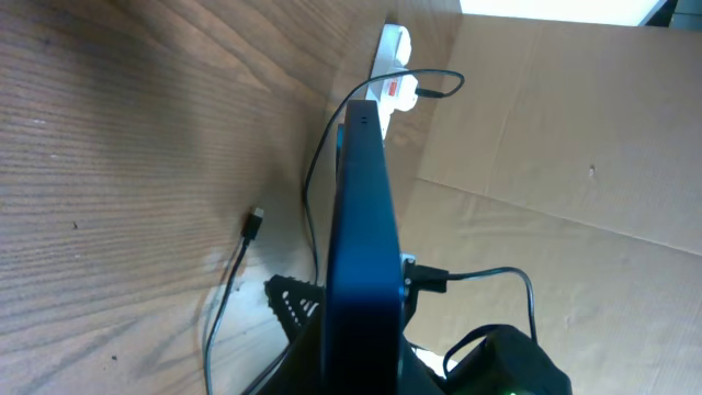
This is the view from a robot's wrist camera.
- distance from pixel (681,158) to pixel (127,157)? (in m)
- 0.894 m
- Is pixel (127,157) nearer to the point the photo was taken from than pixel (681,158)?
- yep
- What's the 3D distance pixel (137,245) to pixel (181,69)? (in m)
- 0.115 m
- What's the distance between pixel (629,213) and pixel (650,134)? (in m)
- 0.160 m
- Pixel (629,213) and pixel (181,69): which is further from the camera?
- pixel (629,213)
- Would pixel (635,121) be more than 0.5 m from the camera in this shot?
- yep
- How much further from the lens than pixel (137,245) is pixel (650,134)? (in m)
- 0.467 m
